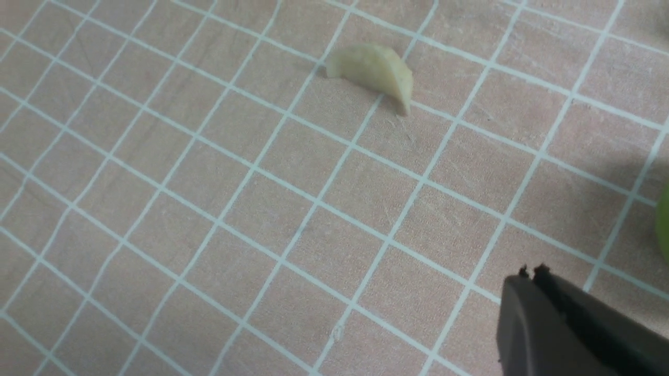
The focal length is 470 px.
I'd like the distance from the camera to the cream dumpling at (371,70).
276 millimeters
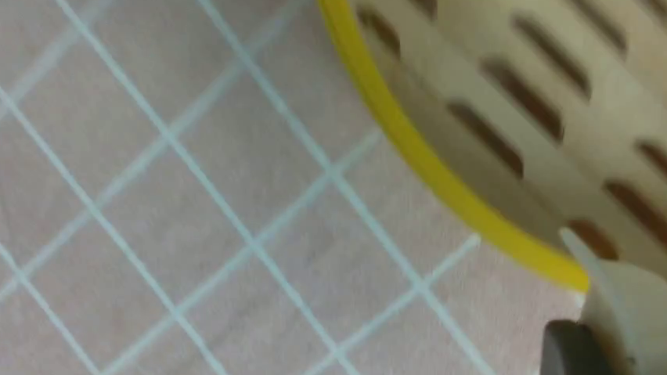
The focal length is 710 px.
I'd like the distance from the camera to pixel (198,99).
256 millimeters
